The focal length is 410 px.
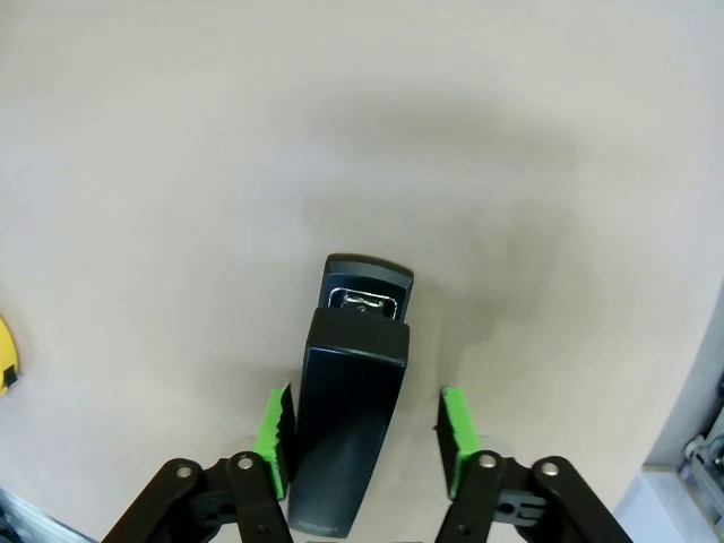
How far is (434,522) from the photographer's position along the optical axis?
0.194 m

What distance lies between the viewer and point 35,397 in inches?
7.58

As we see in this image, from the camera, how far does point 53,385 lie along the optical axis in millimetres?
187

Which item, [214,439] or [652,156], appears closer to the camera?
[652,156]

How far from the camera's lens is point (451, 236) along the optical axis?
148 millimetres

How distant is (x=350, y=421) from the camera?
0.352 feet

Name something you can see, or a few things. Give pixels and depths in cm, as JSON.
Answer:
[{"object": "long black stapler", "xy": [353, 375], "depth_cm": 10.1}]

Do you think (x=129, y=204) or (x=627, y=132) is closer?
(x=627, y=132)

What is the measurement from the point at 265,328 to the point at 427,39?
128mm

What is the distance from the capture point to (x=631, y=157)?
0.133 meters

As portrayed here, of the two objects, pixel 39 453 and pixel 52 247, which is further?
pixel 39 453

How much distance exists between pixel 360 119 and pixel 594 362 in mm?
141

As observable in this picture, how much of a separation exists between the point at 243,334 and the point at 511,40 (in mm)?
156

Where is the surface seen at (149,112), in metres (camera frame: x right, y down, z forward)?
(-0.085, -0.068, 0.140)

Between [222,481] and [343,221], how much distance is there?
9.7 centimetres

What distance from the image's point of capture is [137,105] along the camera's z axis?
0.139m

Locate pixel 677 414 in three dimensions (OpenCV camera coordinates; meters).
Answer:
(1.224, 0.516, 1.201)

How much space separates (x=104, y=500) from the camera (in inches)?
8.51
